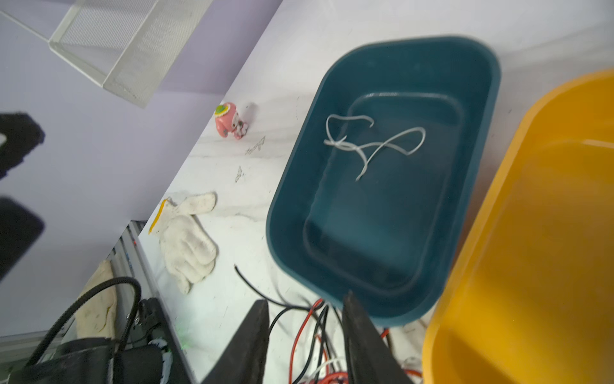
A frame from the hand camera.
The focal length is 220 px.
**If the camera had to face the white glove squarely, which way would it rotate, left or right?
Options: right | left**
left

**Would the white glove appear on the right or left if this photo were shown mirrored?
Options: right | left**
right

